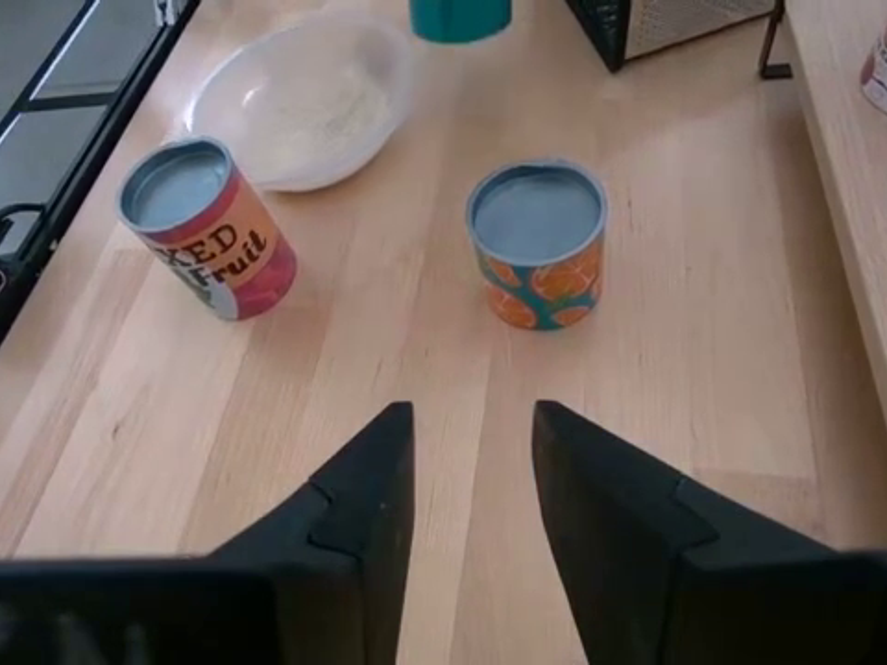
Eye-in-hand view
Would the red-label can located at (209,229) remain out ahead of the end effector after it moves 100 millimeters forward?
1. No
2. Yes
2

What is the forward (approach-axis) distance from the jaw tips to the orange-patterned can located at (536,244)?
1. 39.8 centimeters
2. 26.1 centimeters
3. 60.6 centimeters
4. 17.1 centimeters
4

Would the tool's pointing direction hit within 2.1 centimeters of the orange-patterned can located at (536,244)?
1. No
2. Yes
1

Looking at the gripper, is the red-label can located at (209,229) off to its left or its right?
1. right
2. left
2

